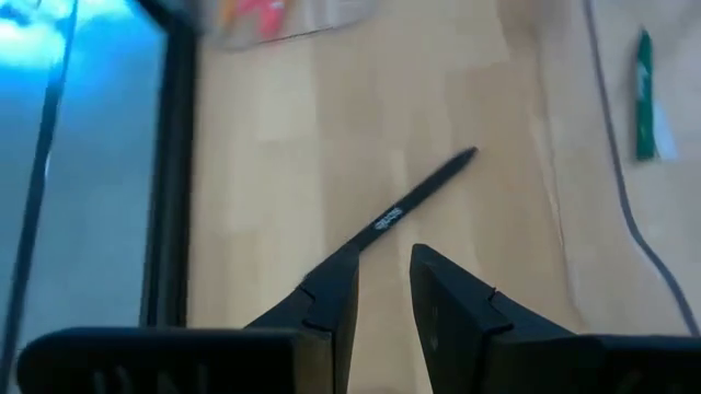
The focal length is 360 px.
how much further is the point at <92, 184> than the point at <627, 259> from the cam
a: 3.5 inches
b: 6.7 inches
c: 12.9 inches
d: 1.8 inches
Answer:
a
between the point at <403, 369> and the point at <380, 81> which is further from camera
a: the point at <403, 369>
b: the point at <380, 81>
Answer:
b
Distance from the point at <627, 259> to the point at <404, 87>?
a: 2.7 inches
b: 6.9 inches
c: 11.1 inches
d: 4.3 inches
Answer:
b
